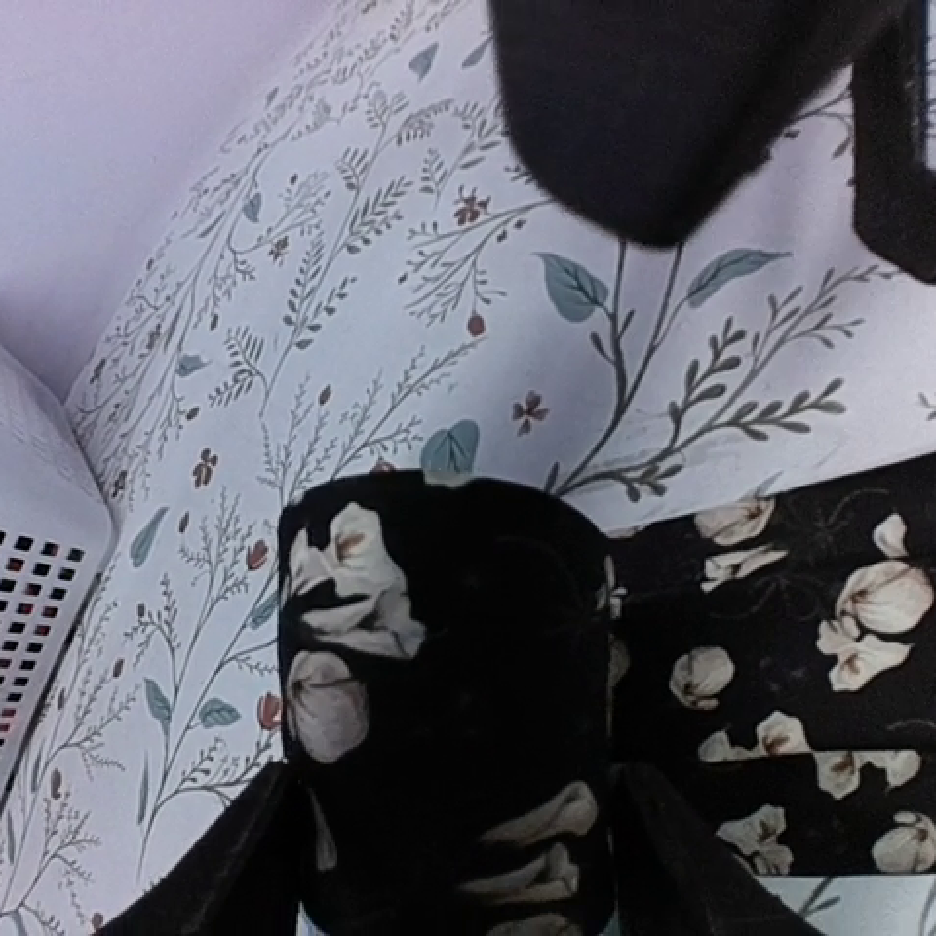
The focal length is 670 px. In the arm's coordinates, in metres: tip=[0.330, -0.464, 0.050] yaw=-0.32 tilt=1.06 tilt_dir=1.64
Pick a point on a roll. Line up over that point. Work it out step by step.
Roll: pixel (443, 685)
Going straight down, the gripper lands at: (458, 795)
Gap right in the image ≈ 0.016 m (measured in the arm's xy plane; from this camera angle, the point appears left of the landing spot)
Gap up in the image ≈ 0.014 m
Image right, in the arm's axes = (cos(yaw), sin(yaw)) = (cos(-0.32), sin(-0.32)) = (0.949, -0.315)
Image up, in the arm's axes = (-sin(yaw), cos(yaw)) = (0.315, 0.949)
Move = gap right * image right + gap up * image up = 0.016 * (0.949, -0.315) + 0.014 * (0.315, 0.949) = (0.020, 0.008) m
New position = tip + move = (0.330, -0.464) + (0.020, 0.008) = (0.350, -0.456) m
Length of the move = sqrt(0.020^2 + 0.008^2) = 0.022 m
Lined up before moving (within 0.02 m)? 0.022 >= 0.02, so no
